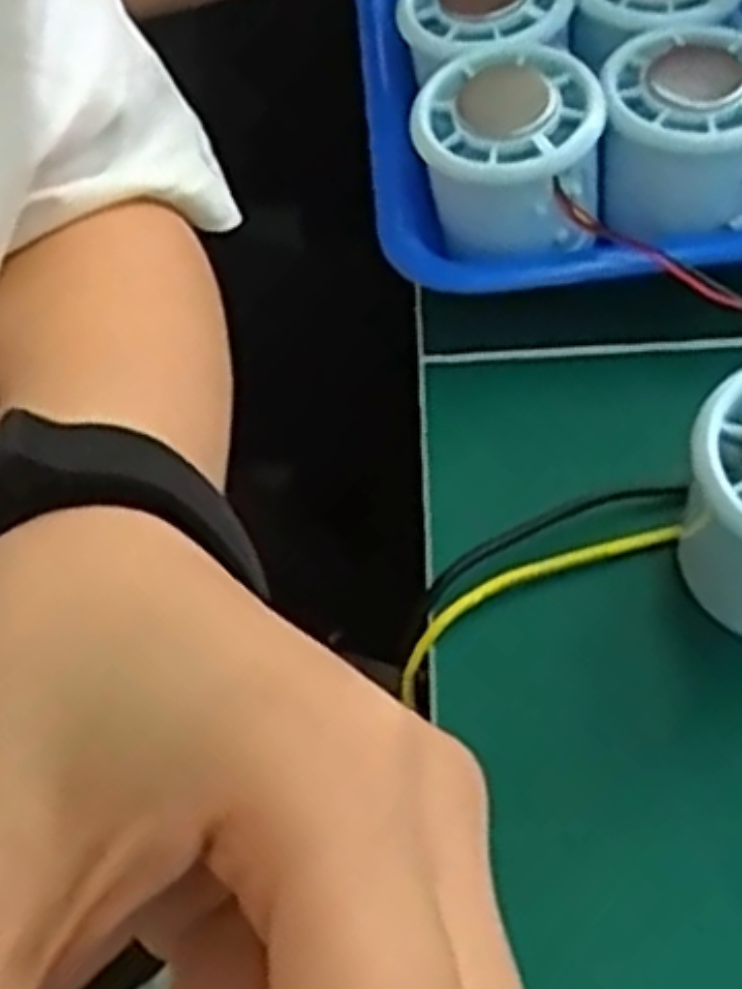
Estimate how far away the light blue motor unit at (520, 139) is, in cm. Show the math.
Edge pixels: (507, 45), (507, 257)
Actual size ≈ 6.5 cm
Apparent size = 257 − 45 = 212 px
Focal length ≈ 1290 px
Depth = focal length × actual size ÷ apparent size = 1290 × 6.5 ÷ 212 = 39.6 cm
